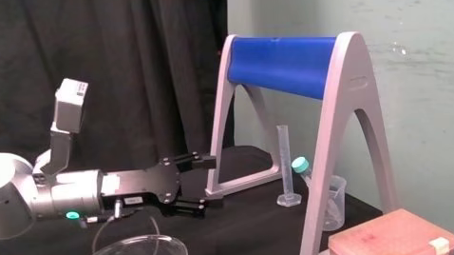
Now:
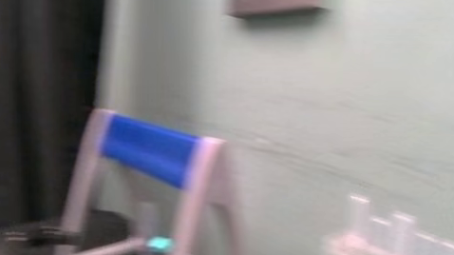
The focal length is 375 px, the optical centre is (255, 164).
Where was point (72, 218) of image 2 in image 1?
[213, 147]
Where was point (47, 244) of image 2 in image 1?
[195, 168]
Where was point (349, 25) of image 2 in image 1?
out of view
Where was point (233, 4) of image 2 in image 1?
out of view
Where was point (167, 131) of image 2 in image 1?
[295, 39]
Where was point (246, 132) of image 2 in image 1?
[381, 45]
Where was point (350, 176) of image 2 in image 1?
out of view
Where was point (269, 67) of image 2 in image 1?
out of view
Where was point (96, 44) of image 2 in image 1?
out of view
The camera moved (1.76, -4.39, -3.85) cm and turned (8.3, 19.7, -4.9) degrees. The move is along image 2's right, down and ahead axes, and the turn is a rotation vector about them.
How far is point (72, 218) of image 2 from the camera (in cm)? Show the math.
Match in image 1: (213, 147)
Lens distortion: small
Without the rotation = (213, 147) rotated by (-8.3, -19.7, 4.9) degrees = (70, 193)
Parallax in y = 193 − 218 = -25 px
Pixels from centre = 193 − 164 = 29 px
Depth = (focal length × move down − pixels from centre × move ahead) ÷ parallax = (375 × (-4.39) − 29 × (-3.85)) ÷ (-25) = (-1646.25 − (-111.65)) ÷ (-25) = -1534.6 ÷ (-25) = 61.4 cm
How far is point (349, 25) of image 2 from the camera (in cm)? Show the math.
Match in image 1: out of view, so can't triangulate
Depth by eye ≈ 71.1 cm
